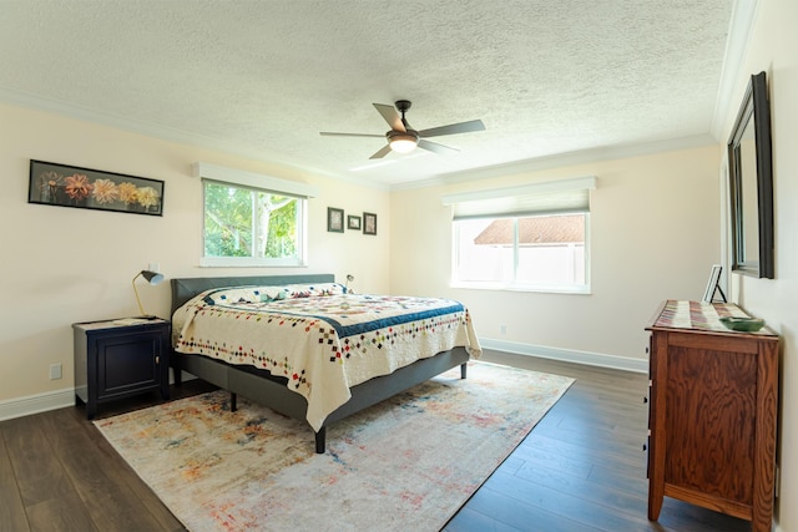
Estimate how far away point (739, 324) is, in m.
1.618
